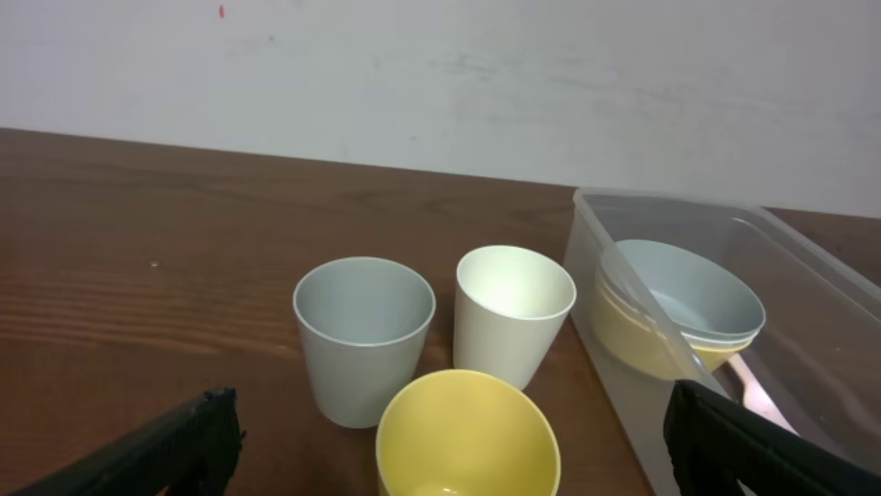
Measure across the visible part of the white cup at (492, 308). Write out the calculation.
True size ≈ 6.4 cm
Edges: (456, 296), (558, 331)
Apparent size = sqrt((558 - 456)^2 + (331 - 296)^2) = 108 px
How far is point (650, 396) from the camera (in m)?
0.271
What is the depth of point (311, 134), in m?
0.571
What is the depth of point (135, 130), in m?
0.560
